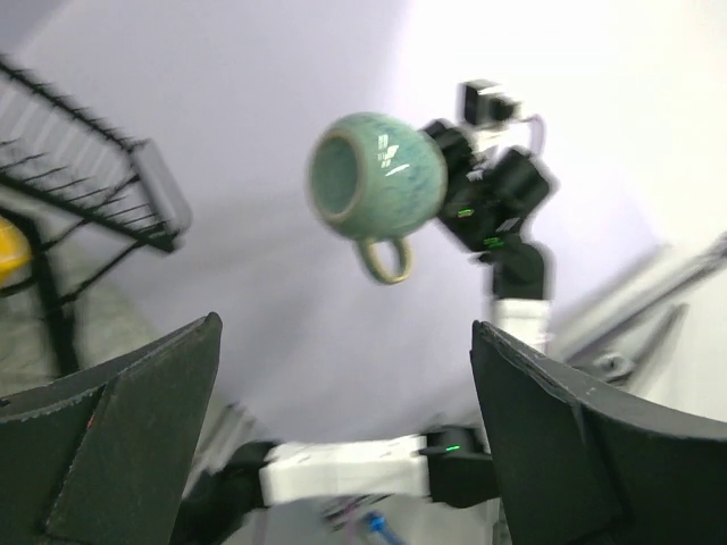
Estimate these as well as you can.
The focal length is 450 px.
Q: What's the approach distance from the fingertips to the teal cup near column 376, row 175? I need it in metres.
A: 0.188 metres
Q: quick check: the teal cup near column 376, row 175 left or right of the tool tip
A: right
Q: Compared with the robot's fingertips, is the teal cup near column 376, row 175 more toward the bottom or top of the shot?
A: top
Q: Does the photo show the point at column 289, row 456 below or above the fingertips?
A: below
